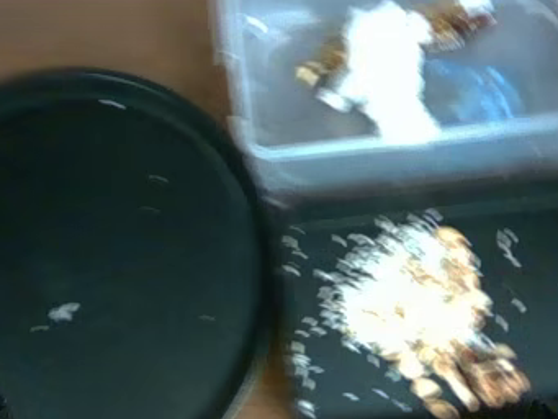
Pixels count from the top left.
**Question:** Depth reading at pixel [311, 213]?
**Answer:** 42.7 cm.

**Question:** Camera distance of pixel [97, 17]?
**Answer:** 50.6 cm.

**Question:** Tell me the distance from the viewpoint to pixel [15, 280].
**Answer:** 41.8 cm.

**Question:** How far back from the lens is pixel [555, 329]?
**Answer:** 40.3 cm.

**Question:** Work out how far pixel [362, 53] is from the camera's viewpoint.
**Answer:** 42.6 cm.

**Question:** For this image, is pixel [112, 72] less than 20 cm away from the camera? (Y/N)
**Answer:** N.

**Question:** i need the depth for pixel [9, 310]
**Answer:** 41.1 cm.

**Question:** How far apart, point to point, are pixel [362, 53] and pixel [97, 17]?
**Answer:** 25.9 cm.

